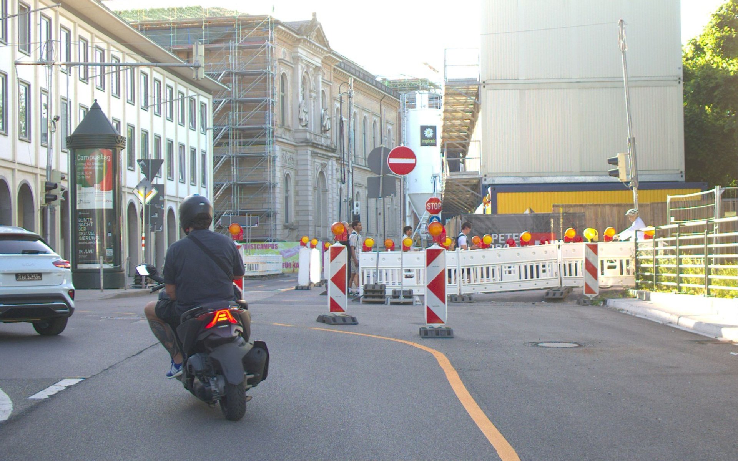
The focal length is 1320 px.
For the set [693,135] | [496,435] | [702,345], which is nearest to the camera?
[496,435]

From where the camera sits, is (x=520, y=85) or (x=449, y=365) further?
(x=520, y=85)

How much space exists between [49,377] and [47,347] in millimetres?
3389

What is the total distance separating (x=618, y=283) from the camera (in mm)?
27763

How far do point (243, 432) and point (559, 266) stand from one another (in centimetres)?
1922

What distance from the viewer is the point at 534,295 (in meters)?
27.9

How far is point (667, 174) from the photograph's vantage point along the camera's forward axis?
39.4m

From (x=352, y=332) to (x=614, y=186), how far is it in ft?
65.3

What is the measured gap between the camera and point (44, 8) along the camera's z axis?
49.5 metres

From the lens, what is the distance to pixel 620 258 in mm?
27725

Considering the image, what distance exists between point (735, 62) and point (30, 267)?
33.5 meters

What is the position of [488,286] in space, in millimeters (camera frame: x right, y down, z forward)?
(2599, 1281, 28077)

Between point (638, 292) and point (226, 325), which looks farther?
point (638, 292)

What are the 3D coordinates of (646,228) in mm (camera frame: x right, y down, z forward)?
(5975, 46, 28085)

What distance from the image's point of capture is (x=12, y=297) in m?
16.2

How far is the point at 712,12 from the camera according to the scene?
46.5 metres

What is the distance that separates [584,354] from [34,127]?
37317mm

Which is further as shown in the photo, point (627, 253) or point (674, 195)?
point (674, 195)

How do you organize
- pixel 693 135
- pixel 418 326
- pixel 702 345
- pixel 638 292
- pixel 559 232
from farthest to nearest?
pixel 693 135 → pixel 559 232 → pixel 638 292 → pixel 418 326 → pixel 702 345

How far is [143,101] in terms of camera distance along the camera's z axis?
6406 centimetres

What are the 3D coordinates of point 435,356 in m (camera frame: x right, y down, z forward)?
(0.78, 1.46, 14.81)

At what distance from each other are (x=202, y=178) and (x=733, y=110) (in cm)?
3708

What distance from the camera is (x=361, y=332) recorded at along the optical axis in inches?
722
